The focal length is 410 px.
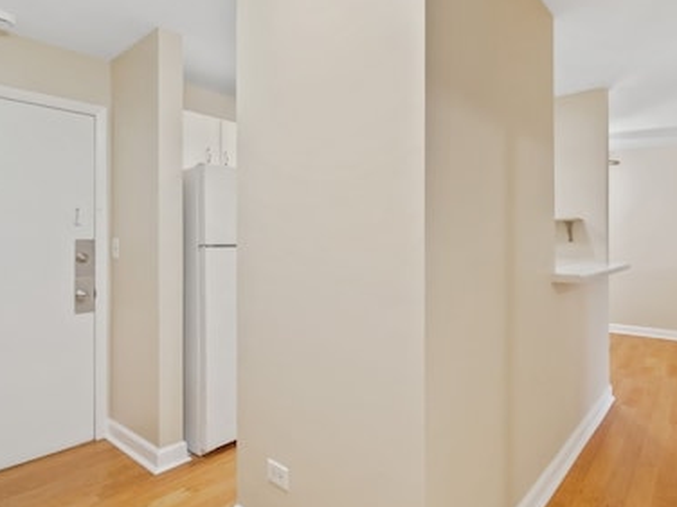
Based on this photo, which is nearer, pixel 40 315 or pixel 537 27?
pixel 537 27

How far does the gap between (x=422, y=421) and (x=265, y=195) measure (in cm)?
104

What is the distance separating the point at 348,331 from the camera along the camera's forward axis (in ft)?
4.58

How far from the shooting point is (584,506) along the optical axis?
182cm

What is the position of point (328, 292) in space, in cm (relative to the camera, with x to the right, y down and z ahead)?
(-1, 13, 146)

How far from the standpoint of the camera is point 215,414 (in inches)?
104

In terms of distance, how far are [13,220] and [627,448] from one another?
12.5 feet

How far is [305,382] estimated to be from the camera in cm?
158

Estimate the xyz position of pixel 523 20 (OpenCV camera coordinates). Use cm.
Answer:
(84, -106, 168)

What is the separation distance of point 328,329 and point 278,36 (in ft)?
3.74

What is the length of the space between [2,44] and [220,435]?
2.54 meters

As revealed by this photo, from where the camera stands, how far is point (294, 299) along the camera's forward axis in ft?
5.27

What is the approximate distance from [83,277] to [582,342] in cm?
317

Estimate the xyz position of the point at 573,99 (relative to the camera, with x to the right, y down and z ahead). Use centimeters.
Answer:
(191, -125, 295)

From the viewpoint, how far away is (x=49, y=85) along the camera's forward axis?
111 inches

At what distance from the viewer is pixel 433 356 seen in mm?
1203

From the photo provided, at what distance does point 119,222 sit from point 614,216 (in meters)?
5.33

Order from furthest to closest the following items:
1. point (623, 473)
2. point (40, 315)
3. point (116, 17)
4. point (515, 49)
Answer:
point (40, 315) → point (116, 17) → point (623, 473) → point (515, 49)

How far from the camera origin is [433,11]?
1.15 meters

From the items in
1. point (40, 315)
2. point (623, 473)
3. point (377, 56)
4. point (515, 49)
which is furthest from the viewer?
point (40, 315)

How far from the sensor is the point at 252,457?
6.10 ft

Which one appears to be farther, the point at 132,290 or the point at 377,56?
the point at 132,290

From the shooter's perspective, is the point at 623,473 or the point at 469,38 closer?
the point at 469,38
